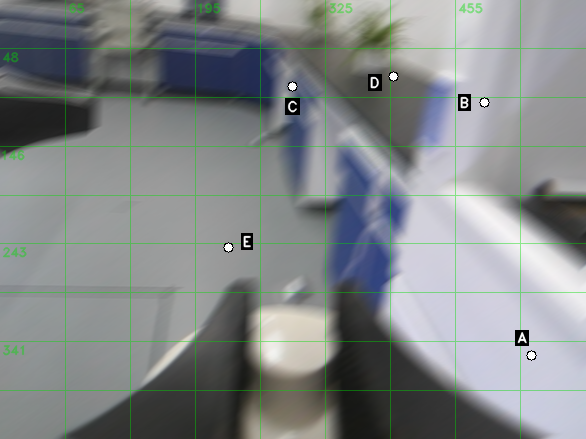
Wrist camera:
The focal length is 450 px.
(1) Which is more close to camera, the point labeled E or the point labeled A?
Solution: the point labeled A
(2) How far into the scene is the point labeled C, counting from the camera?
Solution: 2.559 m
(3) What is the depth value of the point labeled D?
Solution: 2.229 m
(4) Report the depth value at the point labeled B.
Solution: 0.602 m
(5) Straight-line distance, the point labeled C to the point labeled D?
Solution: 0.600 m
